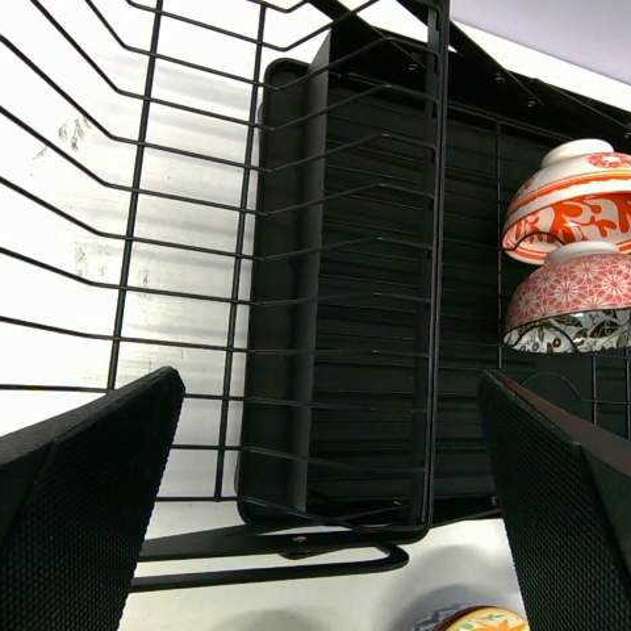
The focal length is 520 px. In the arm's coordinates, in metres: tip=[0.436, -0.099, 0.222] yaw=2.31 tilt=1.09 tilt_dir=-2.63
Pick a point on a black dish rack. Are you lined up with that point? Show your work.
Black dish rack: pixel (356, 469)
Going straight down, the gripper lands at: (222, 389)
Gap right in the picture ≈ 0.094 m
Gap up in the picture ≈ -0.052 m
Picture right, in the arm's axes = (cos(yaw), sin(yaw)) = (cos(2.31), sin(2.31)) = (-0.674, 0.739)
Picture up, in the arm's axes = (-sin(yaw), cos(yaw)) = (-0.739, -0.674)
Move = gap right * picture right + gap up * picture up = 0.094 * (-0.674, 0.739) + (-0.052) * (-0.739, -0.674) = (-0.025, 0.105) m
Target = tip + move = (0.436, -0.099) + (-0.025, 0.105) = (0.411, 0.006) m
Distance to move = sqrt((-0.025)^2 + 0.105^2) = 0.108 m
Lined up (within 0.02 m)? 0.108 >= 0.02, so no
